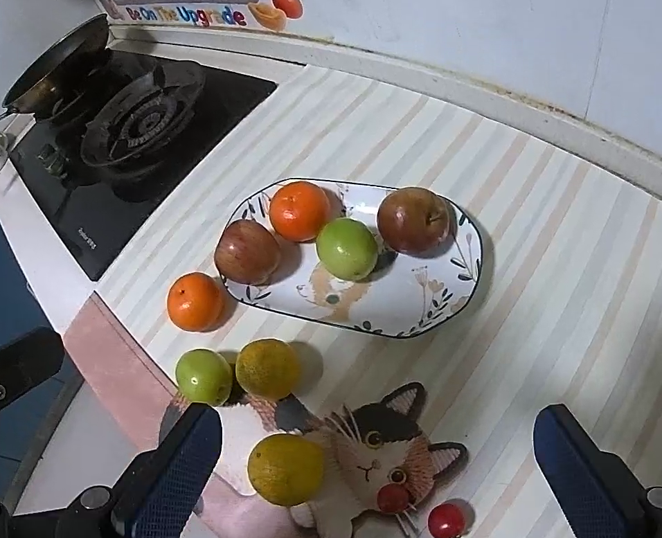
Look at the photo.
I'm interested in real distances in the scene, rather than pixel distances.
* **the point at [265, 242] → the point at [355, 56] length:** 0.328 m
* **front-most of the point at [245, 287], the point at [642, 413]:** The point at [642, 413]
* **the point at [265, 242] depth (from camera):** 0.410 m
* **the point at [355, 56] depth value:** 0.558 m
* **Euclidean distance the point at [97, 61] to the point at [245, 287]:** 0.725 m
* **the point at [309, 282] depth:** 0.435 m
